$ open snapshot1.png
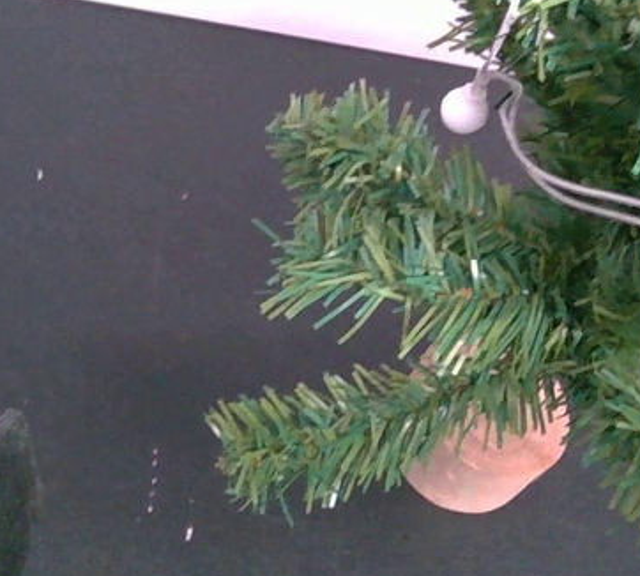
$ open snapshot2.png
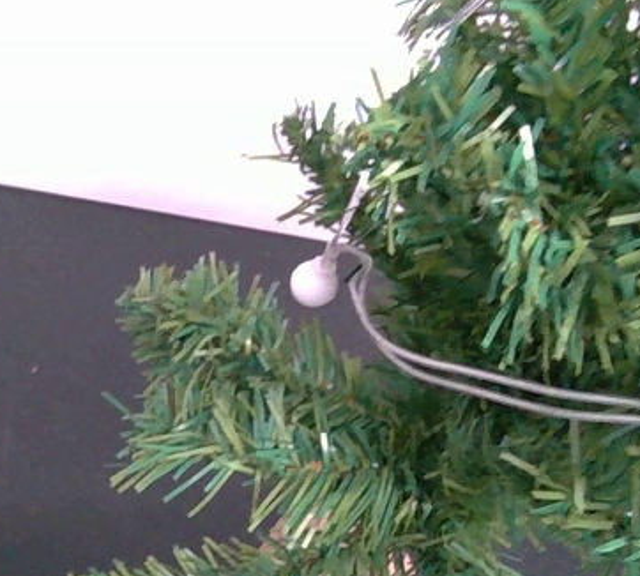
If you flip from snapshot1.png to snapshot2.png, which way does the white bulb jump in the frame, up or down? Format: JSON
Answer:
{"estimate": "down"}
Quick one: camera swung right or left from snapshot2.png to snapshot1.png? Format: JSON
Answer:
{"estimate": "left"}
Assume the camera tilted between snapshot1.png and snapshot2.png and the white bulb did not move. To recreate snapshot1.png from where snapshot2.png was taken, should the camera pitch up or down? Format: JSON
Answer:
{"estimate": "down"}
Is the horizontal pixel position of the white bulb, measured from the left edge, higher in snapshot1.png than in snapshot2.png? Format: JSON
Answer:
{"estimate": "yes"}
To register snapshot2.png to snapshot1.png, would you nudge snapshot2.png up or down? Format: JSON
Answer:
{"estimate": "up"}
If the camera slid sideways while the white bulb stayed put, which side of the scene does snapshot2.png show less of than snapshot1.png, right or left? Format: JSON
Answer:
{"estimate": "left"}
